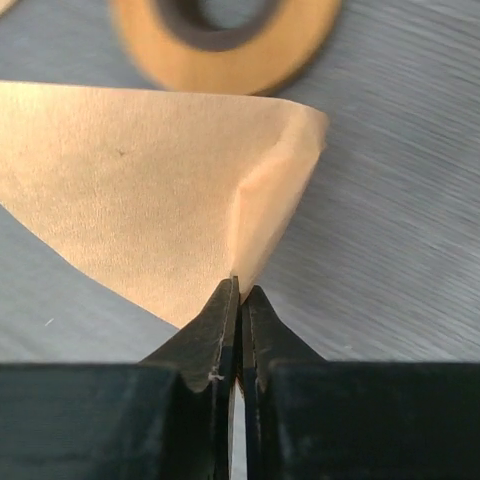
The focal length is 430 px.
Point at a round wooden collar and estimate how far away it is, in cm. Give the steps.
Position in the image: (194, 57)
Opposite edges: (126, 47), (318, 47)
Span in the image = 318 - 126 = 192 px
Real span: about 8.4 cm
Distance from the camera = focal length * real span / span in the image = 430 * 8.4 / 192 = 18.8 cm
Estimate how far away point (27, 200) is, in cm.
12.9
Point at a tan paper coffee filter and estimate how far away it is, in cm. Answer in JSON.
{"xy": [150, 179], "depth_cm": 12.5}
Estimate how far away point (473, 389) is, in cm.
3.2
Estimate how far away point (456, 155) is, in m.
0.186
